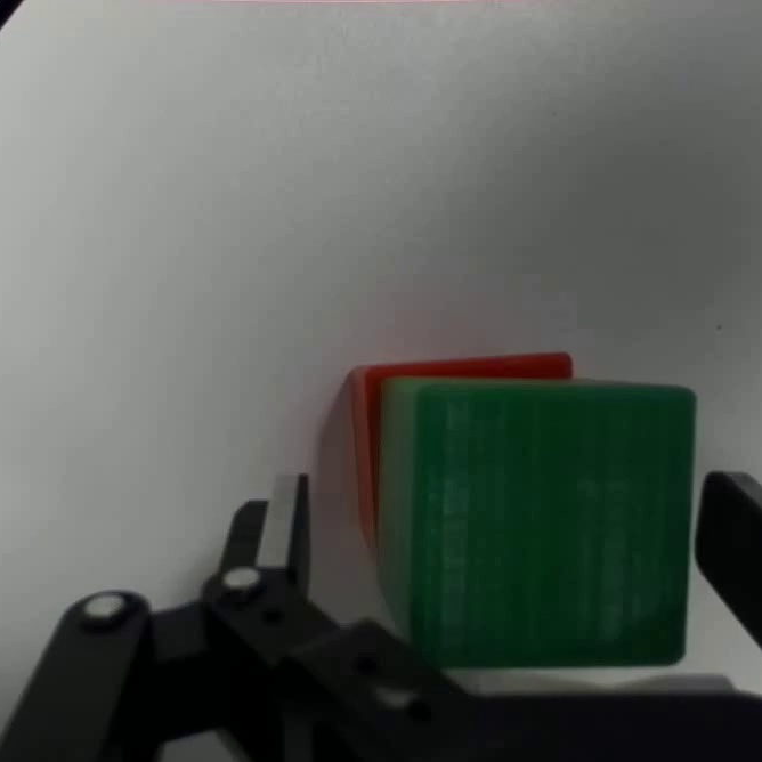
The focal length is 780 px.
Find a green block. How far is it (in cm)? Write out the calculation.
Pixel: (533, 469)
Edge pixels: (532, 665), (539, 382)
Size in the image = √((539 − 532)² + (665 − 382)²) = 283 px
True size ≈ 5.1 cm
Distance = focal length × true size ÷ size in the image = 780 × 5.1 ÷ 283 = 14.1 cm
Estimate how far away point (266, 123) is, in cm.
22.3
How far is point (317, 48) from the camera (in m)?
0.223
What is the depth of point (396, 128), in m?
0.226
